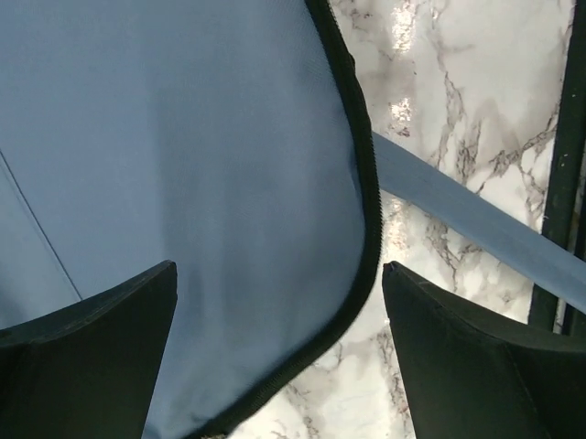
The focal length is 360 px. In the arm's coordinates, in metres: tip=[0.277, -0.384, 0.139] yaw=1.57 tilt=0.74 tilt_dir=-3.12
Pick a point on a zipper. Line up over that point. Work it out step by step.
Zipper: pixel (251, 402)
Spot straight below the gripper: (283, 256)
Offset right in the picture ≈ -0.017 m
Offset up in the picture ≈ -0.079 m
Picture right, in the arm's axes = (cos(yaw), sin(yaw)) = (cos(1.57), sin(1.57)) = (0.001, 1.000)
Picture up, in the arm's axes = (-sin(yaw), cos(yaw)) = (-1.000, 0.001)
Move = offset right × picture right + offset up × picture up = -0.017 × (0.001, 1.000) + (-0.079) × (-1.000, 0.001) = (0.079, -0.017) m
New position = tip + move = (0.277, -0.384) + (0.079, -0.017) = (0.356, -0.401) m
Distance to move = √(0.079² + (-0.017)²) = 0.081 m
Lined up before moving (within 0.02 m)? 0.081 ≥ 0.02, so no
